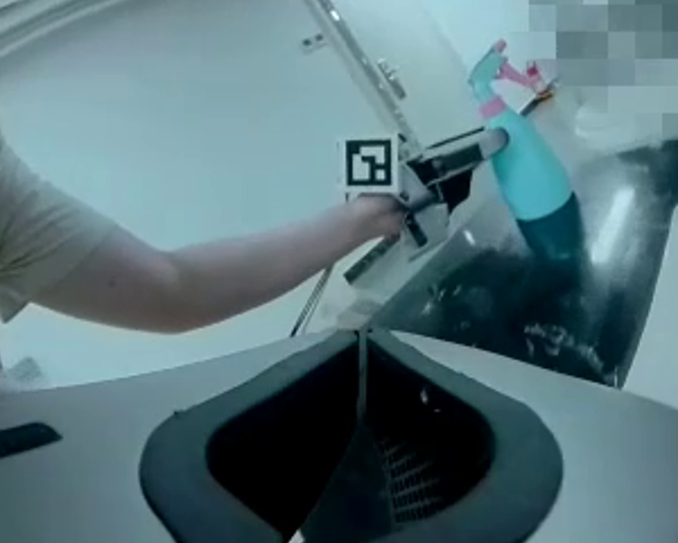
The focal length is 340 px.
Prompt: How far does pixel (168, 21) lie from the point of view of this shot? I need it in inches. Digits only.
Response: 63.7

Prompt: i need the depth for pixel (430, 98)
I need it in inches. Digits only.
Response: 93.0

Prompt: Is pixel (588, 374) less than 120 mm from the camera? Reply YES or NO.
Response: NO

